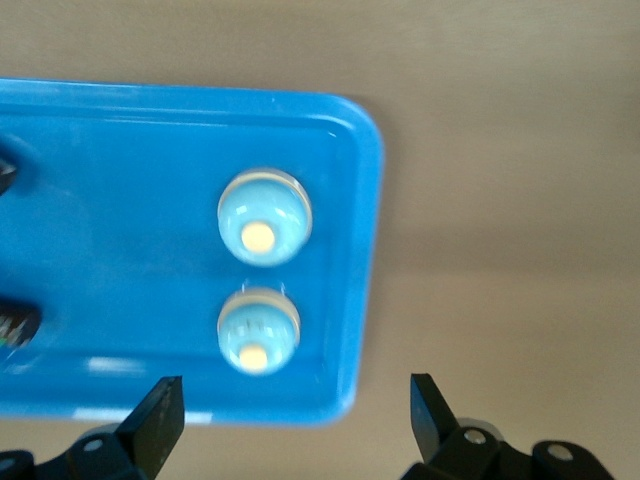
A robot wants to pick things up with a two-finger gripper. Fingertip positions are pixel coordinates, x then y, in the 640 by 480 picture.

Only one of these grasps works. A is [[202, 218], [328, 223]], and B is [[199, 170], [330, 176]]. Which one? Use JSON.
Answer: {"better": "A", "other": "slips"}

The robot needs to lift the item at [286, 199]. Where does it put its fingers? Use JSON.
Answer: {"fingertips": [[205, 191], [324, 232]]}

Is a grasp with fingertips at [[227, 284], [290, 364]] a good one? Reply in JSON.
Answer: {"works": true}

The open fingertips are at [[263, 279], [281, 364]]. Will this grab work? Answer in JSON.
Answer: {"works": true}

